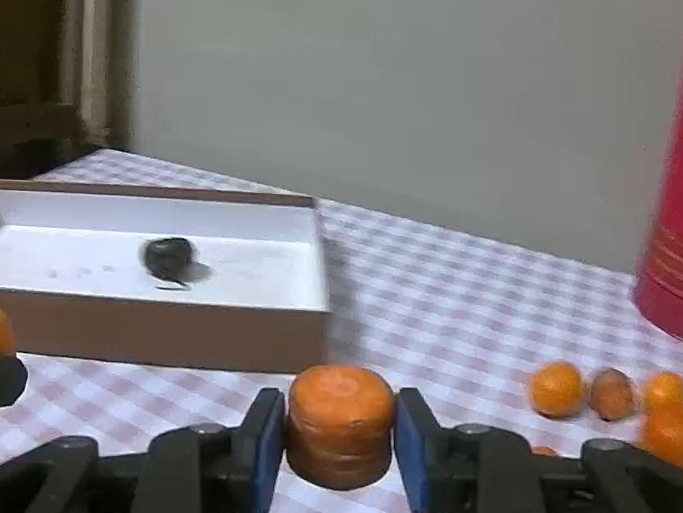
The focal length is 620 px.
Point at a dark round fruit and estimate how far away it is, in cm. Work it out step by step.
Pixel: (169, 257)
Edge pixels: (142, 259), (194, 259)
Size in pixels = 194 − 142 = 52 px
True size ≈ 4.1 cm
Depth = focal length × true size ÷ size in pixels = 620 × 4.1 ÷ 52 = 48.9 cm
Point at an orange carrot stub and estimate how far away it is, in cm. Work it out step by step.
Pixel: (338, 410)
Edge pixels: (335, 489), (343, 366)
Size in pixels = √((343 − 335)² + (489 − 366)²) = 123 px
True size ≈ 2.9 cm
Depth = focal length × true size ÷ size in pixels = 620 × 2.9 ÷ 123 = 14.6 cm
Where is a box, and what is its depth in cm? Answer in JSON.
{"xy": [54, 253], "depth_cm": 49.3}
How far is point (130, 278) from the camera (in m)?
0.468
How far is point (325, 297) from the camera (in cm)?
39.3
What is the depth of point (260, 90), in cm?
73.3
